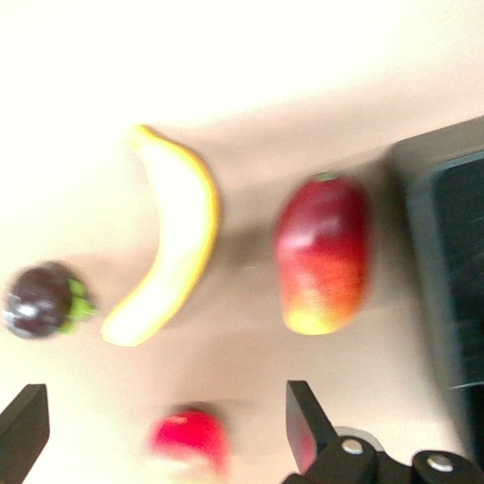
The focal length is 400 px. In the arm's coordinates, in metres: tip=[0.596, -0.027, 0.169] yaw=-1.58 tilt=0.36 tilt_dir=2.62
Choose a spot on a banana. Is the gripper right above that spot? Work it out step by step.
Banana: at (181, 181)
Going straight down, the gripper lands at: (220, 230)
Gap right in the image ≈ -0.025 m
Gap up in the image ≈ 0.046 m
Image right, in the arm's axes = (cos(yaw), sin(yaw)) = (cos(-1.58), sin(-1.58)) = (-0.009, -1.000)
Image up, in the arm's axes = (-sin(yaw), cos(yaw)) = (1.000, -0.009)
Move = gap right × image right + gap up × image up = -0.025 × (-0.009, -1.000) + 0.046 × (1.000, -0.009) = (0.046, 0.025) m
Target = tip + move = (0.596, -0.027) + (0.046, 0.025) = (0.642, -0.002) m
Distance to move = √(0.046² + 0.025²) = 0.052 m
Lined up (within 0.02 m)? 0.052 ≥ 0.02, so no
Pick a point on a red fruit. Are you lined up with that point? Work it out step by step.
Red fruit: at (322, 249)
Going straight down, the gripper lands at: (220, 230)
Gap right in the image ≈ 0.072 m
Gap up in the image ≈ 0.014 m (measured parallel to the ground, though from here the point appears below the landing spot)
Image right, in the arm's axes = (cos(yaw), sin(yaw)) = (cos(-1.58), sin(-1.58)) = (-0.009, -1.000)
Image up, in the arm's axes = (-sin(yaw), cos(yaw)) = (1.000, -0.009)
Move = gap right × image right + gap up × image up = 0.072 × (-0.009, -1.000) + 0.014 × (1.000, -0.009) = (0.013, -0.072) m
Target = tip + move = (0.596, -0.027) + (0.013, -0.072) = (0.609, -0.099) m
Distance to move = √(0.013² + (-0.072)²) = 0.073 m
Lined up (within 0.02 m)? 0.073 ≥ 0.02, so no
